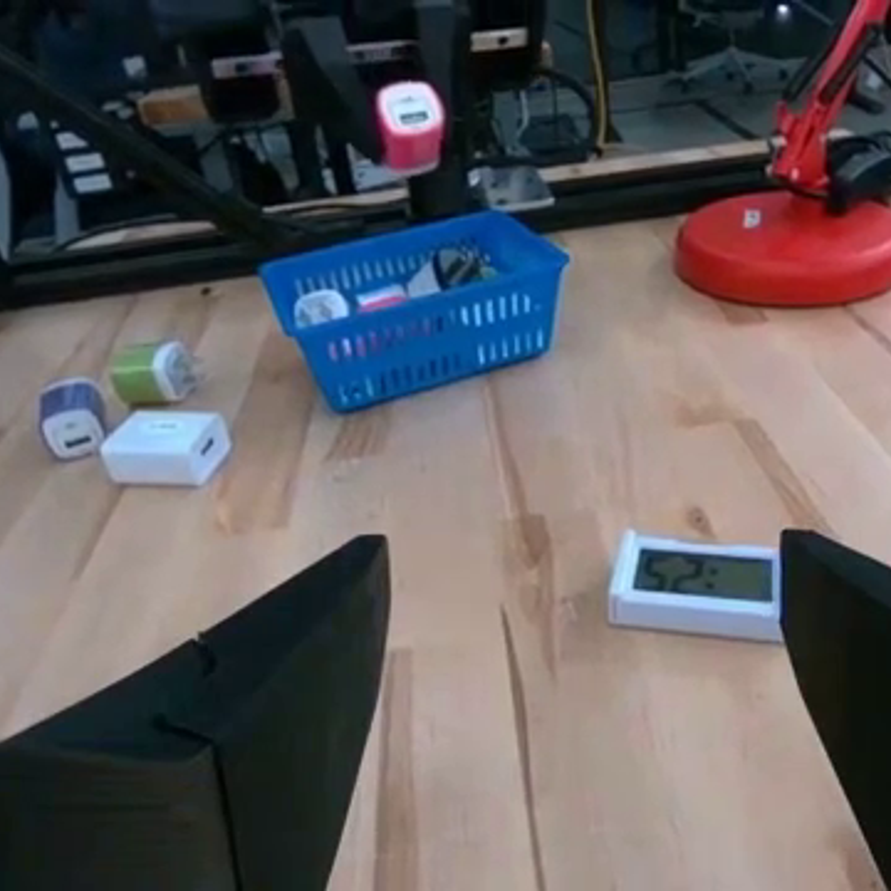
Poking the white block at (169,446) so it moves away from the image's vertical centre line: left or right side? right
Taking min over x of the image's centre point and the white block at (169,446), which would be picked, the object or the centre? the object
